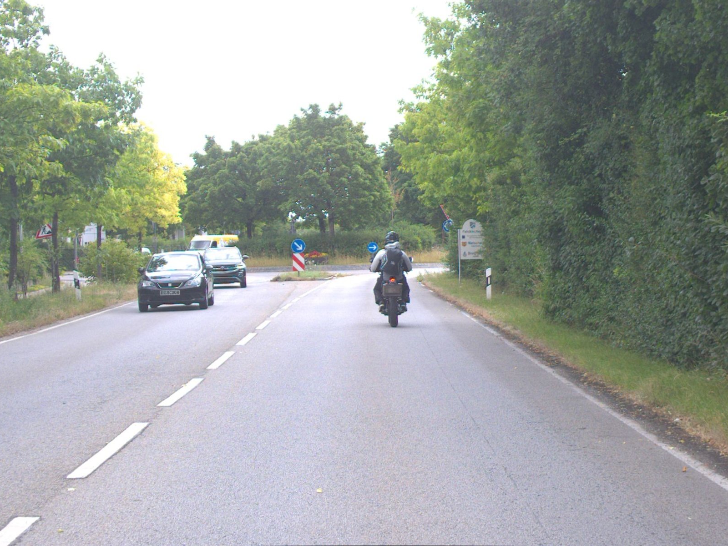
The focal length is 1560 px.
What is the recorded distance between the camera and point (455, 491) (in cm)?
968

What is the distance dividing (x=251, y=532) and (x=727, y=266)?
8784 mm

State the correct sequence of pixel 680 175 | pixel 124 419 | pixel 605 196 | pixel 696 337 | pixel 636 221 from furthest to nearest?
pixel 605 196
pixel 636 221
pixel 696 337
pixel 680 175
pixel 124 419

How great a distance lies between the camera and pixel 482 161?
4122 centimetres

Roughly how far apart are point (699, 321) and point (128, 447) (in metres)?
8.62

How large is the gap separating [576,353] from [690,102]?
477 centimetres

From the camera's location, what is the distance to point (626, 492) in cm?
970

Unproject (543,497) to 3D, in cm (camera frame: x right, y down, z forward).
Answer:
(109, 136, 951)

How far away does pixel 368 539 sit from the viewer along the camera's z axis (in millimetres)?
8165

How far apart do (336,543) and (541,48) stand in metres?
14.0

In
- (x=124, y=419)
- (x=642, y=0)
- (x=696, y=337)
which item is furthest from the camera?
(x=696, y=337)

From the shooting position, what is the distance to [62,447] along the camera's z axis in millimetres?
11719

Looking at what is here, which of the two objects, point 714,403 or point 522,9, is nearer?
point 714,403

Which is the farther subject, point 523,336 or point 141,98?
point 141,98

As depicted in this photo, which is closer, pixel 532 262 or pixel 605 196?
pixel 605 196

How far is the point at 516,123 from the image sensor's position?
2865 centimetres

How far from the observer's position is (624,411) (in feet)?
47.7

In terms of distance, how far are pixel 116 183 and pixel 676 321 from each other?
26.7 m

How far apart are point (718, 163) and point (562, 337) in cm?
847

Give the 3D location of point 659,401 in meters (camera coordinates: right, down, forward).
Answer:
(2.83, 1.23, 14.91)

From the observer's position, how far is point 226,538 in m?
8.06

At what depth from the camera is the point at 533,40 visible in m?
22.1

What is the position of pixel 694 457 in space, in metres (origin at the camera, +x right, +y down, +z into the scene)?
(2.41, 1.34, 11.36)
